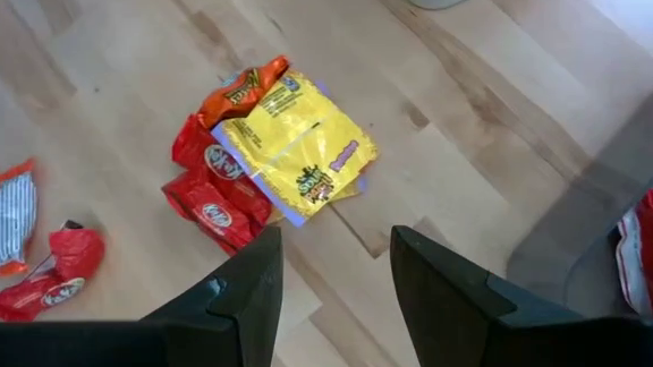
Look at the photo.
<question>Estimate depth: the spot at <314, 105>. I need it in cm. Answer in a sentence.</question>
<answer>The range from the camera to the spot at <314, 105> is 24.0cm.</answer>
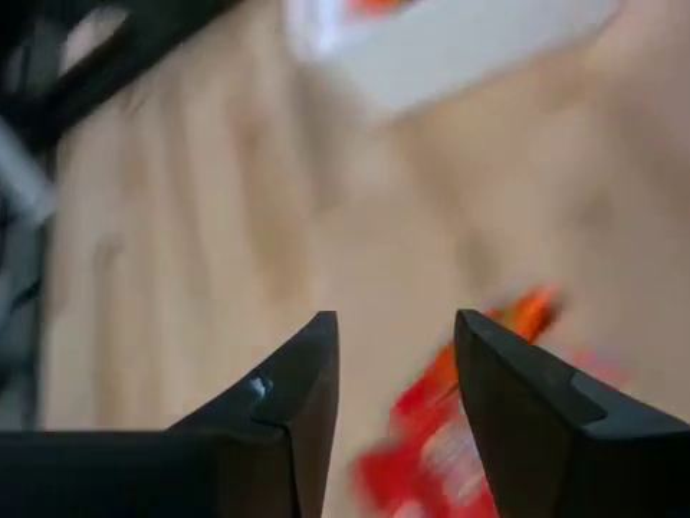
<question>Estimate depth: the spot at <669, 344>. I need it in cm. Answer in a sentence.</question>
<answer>The range from the camera to the spot at <669, 344> is 20.5cm.</answer>
